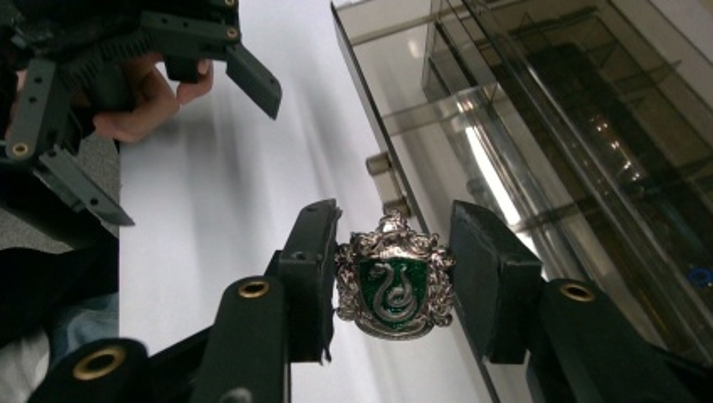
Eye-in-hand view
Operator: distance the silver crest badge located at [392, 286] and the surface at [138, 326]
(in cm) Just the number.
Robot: 22.7
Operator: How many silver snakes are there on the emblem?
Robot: Just one
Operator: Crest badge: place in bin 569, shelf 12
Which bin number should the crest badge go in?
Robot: The crest badge should go in bin 569.
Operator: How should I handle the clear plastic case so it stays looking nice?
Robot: Lift it gently with both hands and keep it away from anything rough, since clear plastic scratches easily.
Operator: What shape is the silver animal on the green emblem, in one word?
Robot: Serpentine
